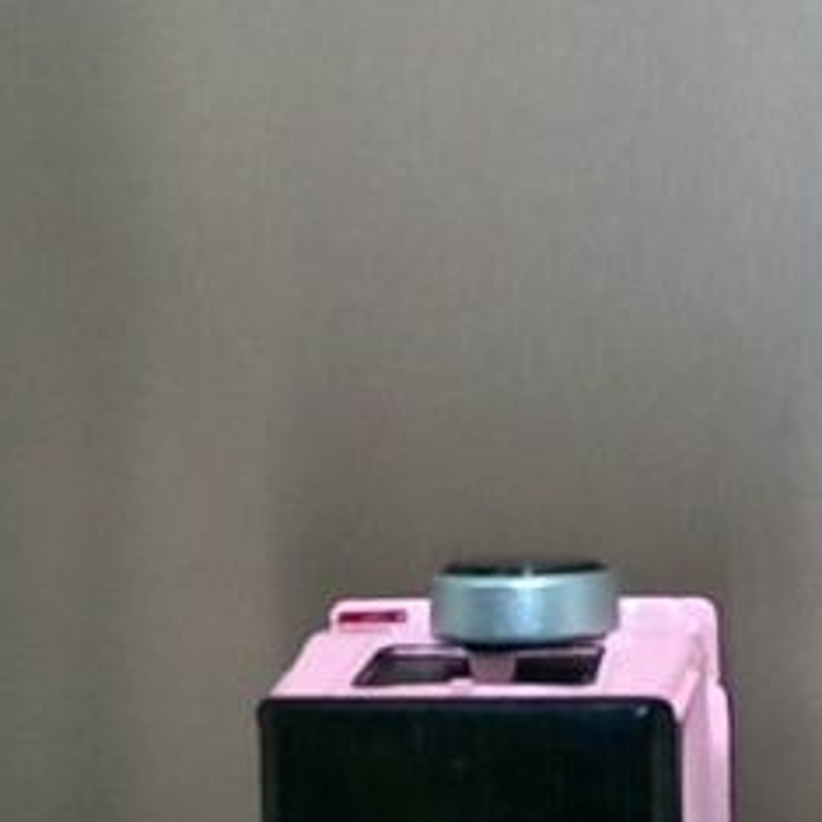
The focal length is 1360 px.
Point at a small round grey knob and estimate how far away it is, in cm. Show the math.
Location: (491, 603)
Edges: (431, 603), (617, 603)
Span in the image = 617 - 431 = 186 px
True span ≈ 1.9 cm
Distance = focal length * true span / span in the image = 1360 * 1.9 / 186 = 13.9 cm
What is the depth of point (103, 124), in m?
0.187
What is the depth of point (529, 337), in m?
0.180
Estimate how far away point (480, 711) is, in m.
0.125
